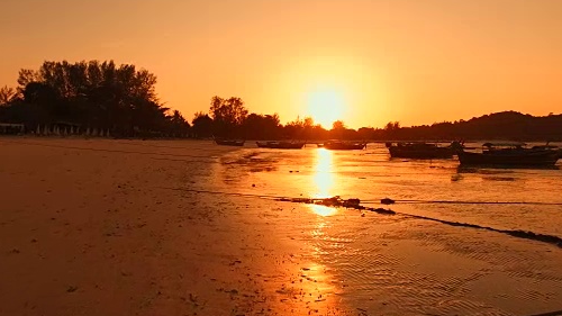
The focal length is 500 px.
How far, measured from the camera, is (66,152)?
120 ft

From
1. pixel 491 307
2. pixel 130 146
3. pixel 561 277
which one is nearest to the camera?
pixel 491 307

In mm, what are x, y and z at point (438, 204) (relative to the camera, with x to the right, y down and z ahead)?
(5930, 1732, 19037)

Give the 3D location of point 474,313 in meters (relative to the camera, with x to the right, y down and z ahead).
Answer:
(2.40, 1.92, 6.31)

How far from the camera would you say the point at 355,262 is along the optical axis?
8910mm

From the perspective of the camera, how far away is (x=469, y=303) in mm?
6733

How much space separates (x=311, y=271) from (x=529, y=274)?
365cm

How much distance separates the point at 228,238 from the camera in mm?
10188

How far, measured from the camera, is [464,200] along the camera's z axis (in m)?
20.3

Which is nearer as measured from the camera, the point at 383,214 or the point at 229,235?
the point at 229,235

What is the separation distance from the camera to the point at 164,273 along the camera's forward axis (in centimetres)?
718

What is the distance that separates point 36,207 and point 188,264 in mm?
5401

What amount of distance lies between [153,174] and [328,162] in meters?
32.9

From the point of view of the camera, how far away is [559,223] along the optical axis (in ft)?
48.9

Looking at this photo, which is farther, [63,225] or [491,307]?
[63,225]

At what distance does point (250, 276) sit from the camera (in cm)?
749

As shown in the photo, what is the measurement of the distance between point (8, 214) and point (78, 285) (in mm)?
4901

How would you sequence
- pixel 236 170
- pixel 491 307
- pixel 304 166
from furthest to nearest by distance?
pixel 304 166, pixel 236 170, pixel 491 307

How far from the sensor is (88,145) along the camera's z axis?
177 feet

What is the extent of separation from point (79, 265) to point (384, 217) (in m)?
9.65

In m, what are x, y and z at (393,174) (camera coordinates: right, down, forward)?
(8.04, 1.20, 35.96)

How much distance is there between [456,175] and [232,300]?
3242cm
